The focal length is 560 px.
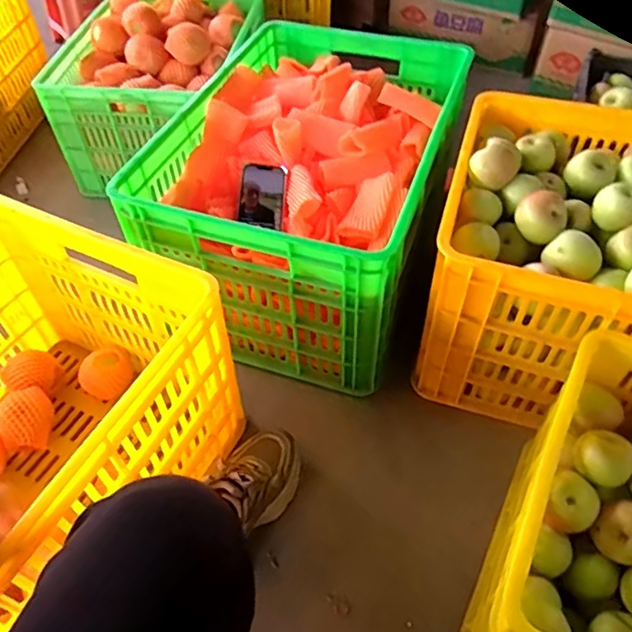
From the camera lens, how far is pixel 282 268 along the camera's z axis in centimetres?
77.7

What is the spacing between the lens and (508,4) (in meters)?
1.349

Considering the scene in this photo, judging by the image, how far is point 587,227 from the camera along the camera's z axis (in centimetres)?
76.0

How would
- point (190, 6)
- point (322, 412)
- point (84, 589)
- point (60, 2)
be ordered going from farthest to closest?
point (60, 2), point (190, 6), point (322, 412), point (84, 589)

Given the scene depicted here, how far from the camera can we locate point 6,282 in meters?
0.863

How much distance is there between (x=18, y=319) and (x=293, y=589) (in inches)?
23.71

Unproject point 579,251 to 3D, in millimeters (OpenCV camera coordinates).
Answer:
(334, -82, 704)

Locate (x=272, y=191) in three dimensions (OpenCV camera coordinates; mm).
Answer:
(-69, -198, 886)

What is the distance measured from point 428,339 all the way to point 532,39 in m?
1.000

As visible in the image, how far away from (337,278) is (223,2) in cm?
98.9

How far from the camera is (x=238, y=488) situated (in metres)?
0.716

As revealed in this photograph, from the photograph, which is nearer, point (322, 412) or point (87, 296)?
point (87, 296)

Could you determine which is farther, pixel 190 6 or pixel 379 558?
pixel 190 6

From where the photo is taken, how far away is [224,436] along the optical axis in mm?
835

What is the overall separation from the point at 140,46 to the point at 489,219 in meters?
0.826

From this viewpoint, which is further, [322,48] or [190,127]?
[322,48]

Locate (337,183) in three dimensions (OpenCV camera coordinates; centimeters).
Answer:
(3.4, -21.2, 89.1)

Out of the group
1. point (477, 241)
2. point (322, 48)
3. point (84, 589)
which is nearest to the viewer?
point (84, 589)

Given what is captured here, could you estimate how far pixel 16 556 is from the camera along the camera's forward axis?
49.2 centimetres

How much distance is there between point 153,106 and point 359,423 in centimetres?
71.6

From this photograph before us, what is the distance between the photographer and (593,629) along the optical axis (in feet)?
2.026

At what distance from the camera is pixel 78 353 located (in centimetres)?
103.3

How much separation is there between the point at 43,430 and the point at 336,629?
52.6 cm
